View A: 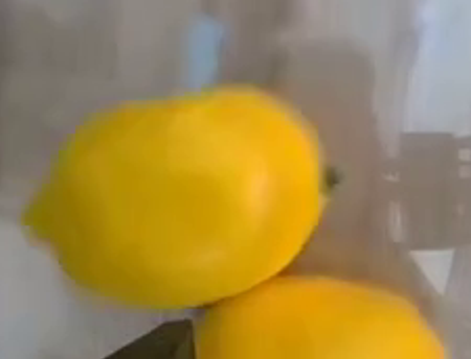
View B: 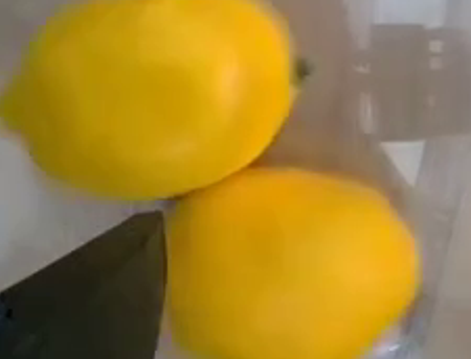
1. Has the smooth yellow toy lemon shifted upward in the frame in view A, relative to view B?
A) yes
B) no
B
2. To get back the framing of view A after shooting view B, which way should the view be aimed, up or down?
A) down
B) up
B
